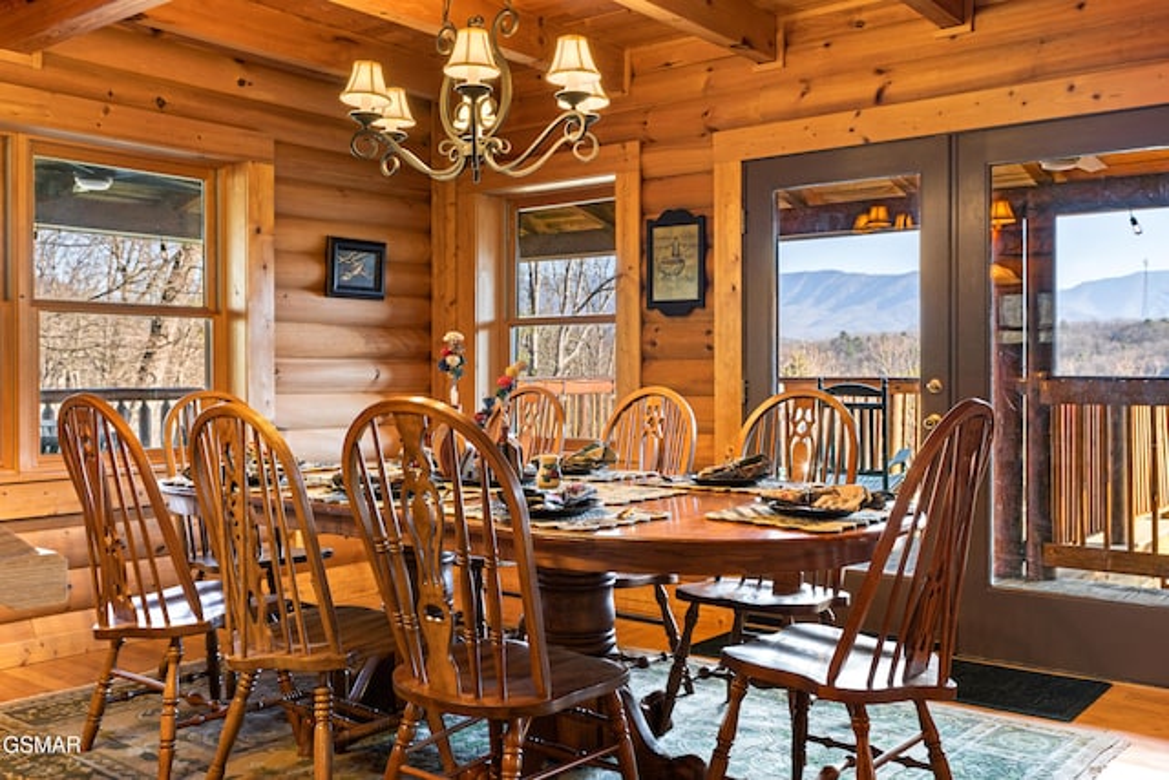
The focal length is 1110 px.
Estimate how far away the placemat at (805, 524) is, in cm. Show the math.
Edges: (711, 512), (879, 524)
True size ≈ 36.6 cm
Size in pixels = √((879 - 711)² + (524 - 512)²) = 168 px
Distance from the camera = focal length · true size / size in pixels = 1110 · 36.6 / 168 = 241.8 cm
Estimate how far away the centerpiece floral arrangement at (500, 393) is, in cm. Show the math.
Edges: (523, 361), (477, 423)
True size ≈ 19.7 cm
Size in pixels = √((523 - 477)² + (423 - 361)²) = 77 px
Distance from the camera = focal length · true size / size in pixels = 1110 · 19.7 / 77 = 284.0 cm
